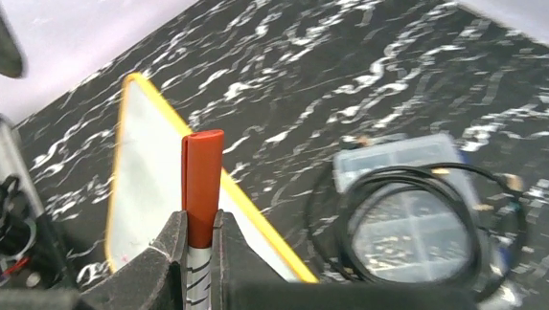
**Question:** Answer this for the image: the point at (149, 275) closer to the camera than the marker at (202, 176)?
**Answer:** Yes.

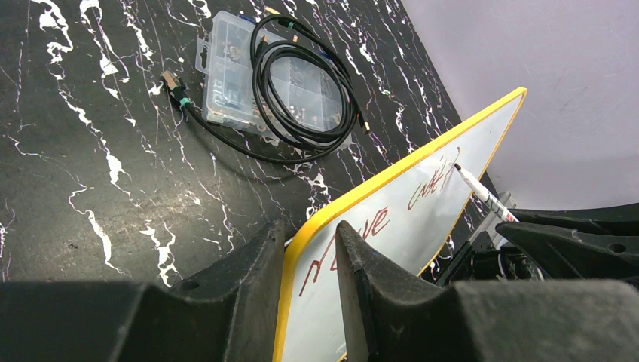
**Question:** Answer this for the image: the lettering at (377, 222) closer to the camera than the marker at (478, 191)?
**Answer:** Yes.

